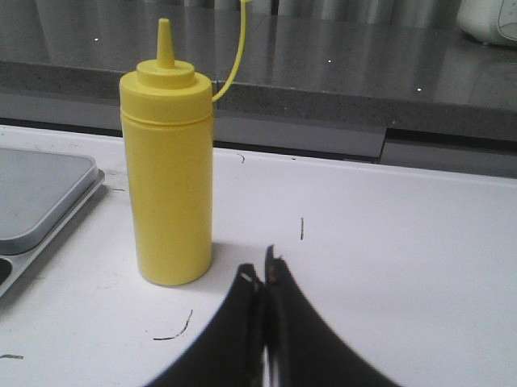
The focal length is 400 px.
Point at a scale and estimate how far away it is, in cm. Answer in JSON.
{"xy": [45, 185], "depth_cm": 37.9}
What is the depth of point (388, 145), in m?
0.538
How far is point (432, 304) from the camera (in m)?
0.331
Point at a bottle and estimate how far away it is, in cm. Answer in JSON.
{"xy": [166, 97], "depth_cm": 24.6}
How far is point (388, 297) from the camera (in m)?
0.335
